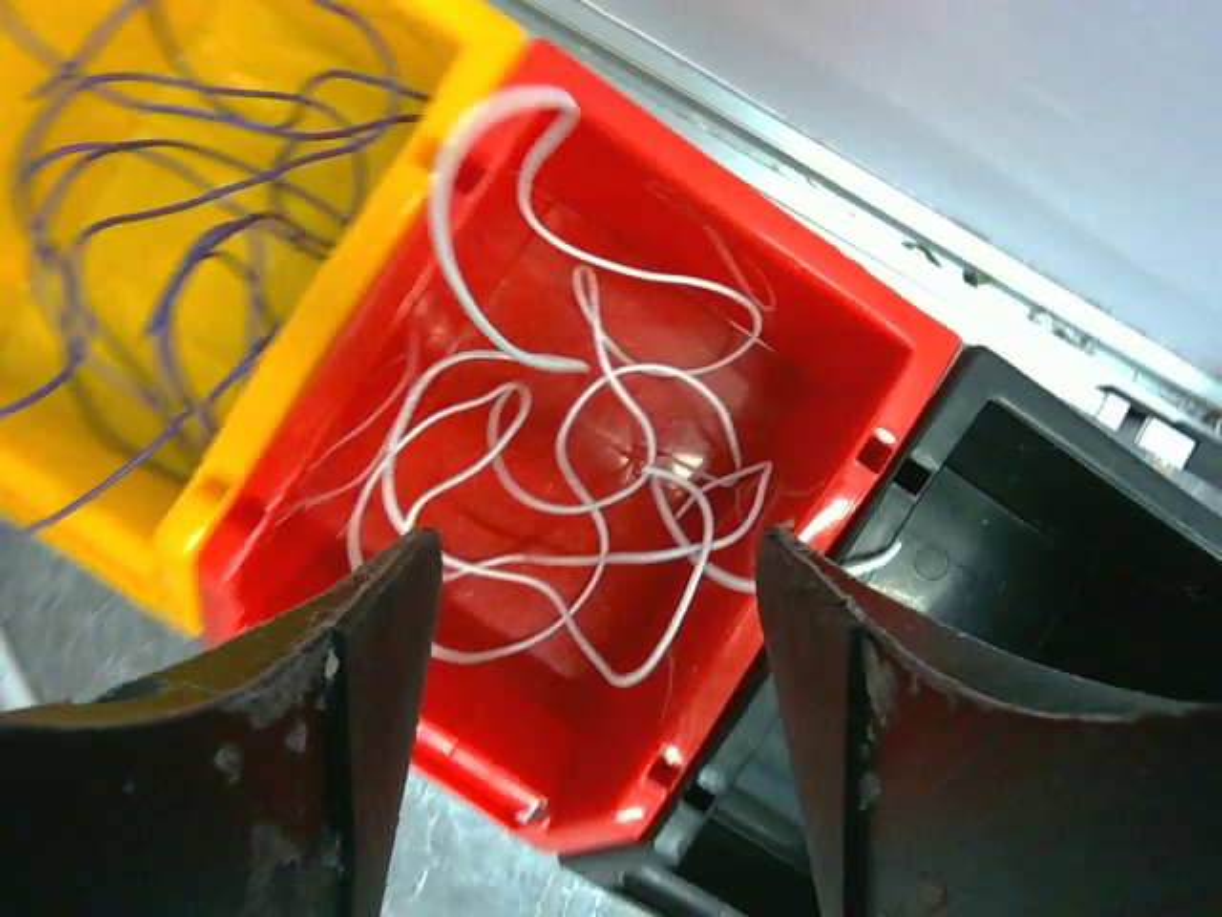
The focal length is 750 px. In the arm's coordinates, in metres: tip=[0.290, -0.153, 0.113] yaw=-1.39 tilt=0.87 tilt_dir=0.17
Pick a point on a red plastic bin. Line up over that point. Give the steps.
Red plastic bin: pixel (575, 759)
Going straight down, the gripper lands at: (593, 512)
Offset right in the picture ~ -0.006 m
Offset up in the picture ~ -0.071 m
Picture right, in the arm's axes = (cos(yaw), sin(yaw)) = (cos(-1.39), sin(-1.39)) = (0.180, -0.984)
Picture up, in the arm's axes = (-sin(yaw), cos(yaw)) = (0.984, 0.180)
Move = offset right * picture right + offset up * picture up = -0.006 * (0.180, -0.984) + (-0.071) * (0.984, 0.180) = (-0.071, -0.007) m
New position = tip + move = (0.290, -0.153) + (-0.071, -0.007) = (0.219, -0.160) m
Distance to move = sqrt((-0.071)**2 + (-0.007)**2) = 0.071 m
Lined up already (within 0.02 m)? 0.071 >= 0.02, so no
